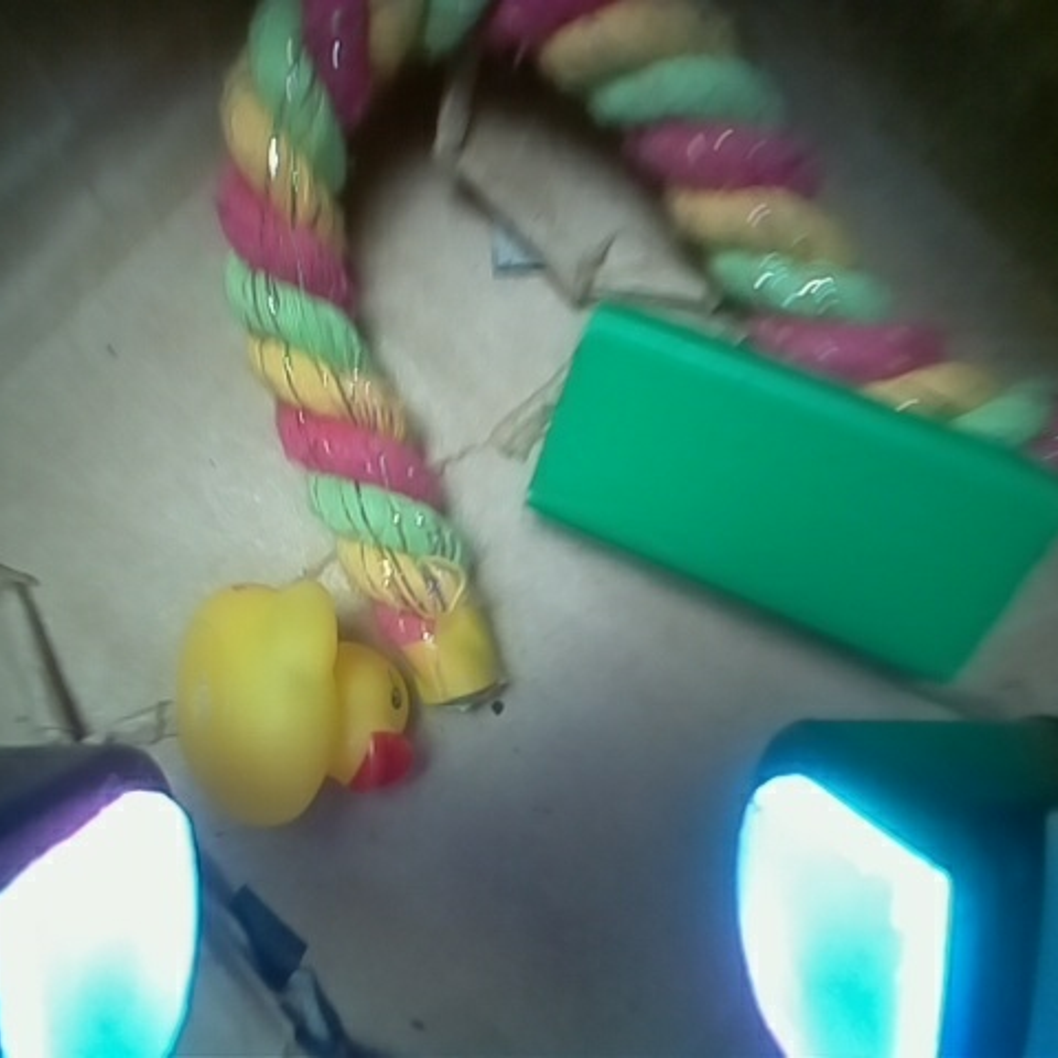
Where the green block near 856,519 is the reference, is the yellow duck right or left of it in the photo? left
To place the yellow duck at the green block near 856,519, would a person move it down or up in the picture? up
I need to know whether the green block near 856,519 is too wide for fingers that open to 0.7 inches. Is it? yes
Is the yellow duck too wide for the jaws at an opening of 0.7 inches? yes
